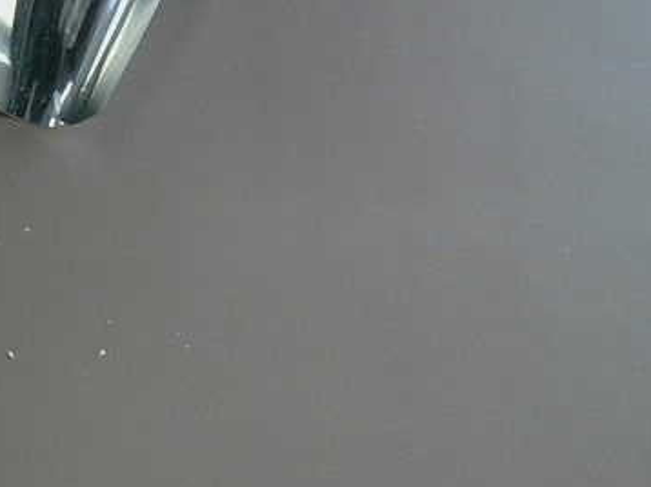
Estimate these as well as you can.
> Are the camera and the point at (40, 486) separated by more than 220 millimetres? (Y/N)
Y
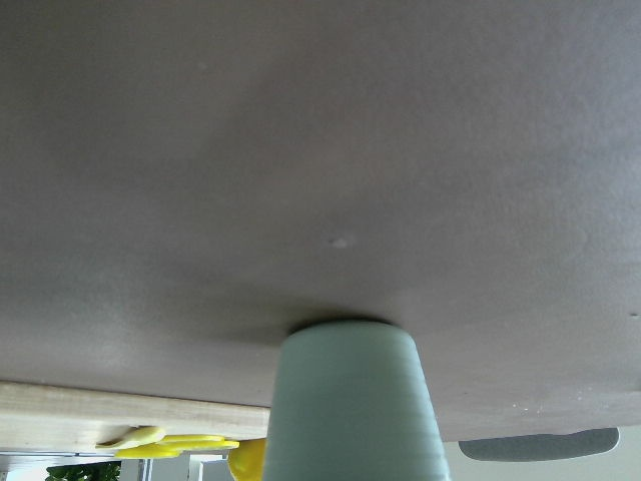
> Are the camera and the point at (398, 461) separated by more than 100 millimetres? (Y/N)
Y
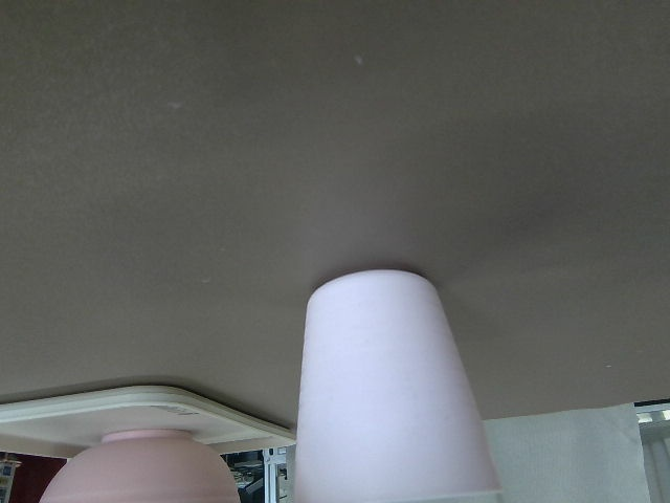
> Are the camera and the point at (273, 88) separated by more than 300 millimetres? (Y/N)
N
